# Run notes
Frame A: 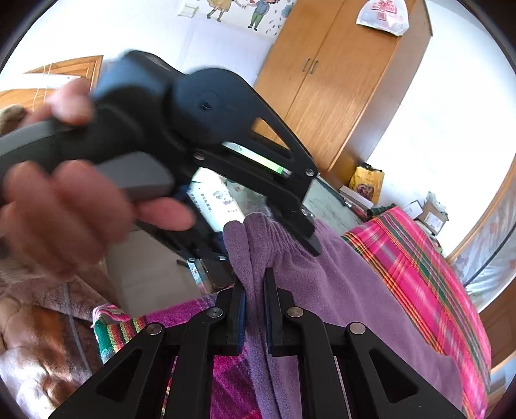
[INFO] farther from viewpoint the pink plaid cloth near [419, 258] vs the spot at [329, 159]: the spot at [329, 159]
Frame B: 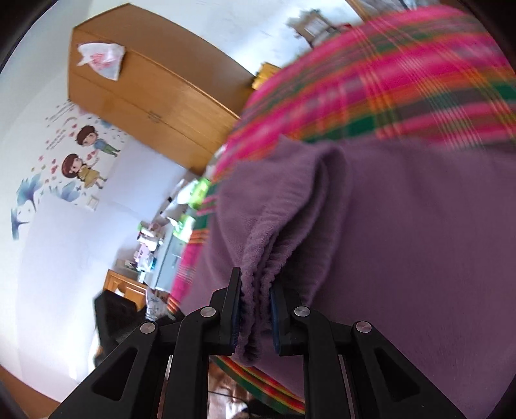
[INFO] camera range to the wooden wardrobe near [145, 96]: 93.6 centimeters
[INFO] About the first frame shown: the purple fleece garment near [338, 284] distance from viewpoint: 15.0 centimeters
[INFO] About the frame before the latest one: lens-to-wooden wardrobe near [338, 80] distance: 77.5 centimeters
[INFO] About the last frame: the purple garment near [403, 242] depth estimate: 9.8 centimeters
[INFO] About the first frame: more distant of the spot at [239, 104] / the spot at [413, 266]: the spot at [413, 266]
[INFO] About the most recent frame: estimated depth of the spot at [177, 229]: 71.2 centimeters
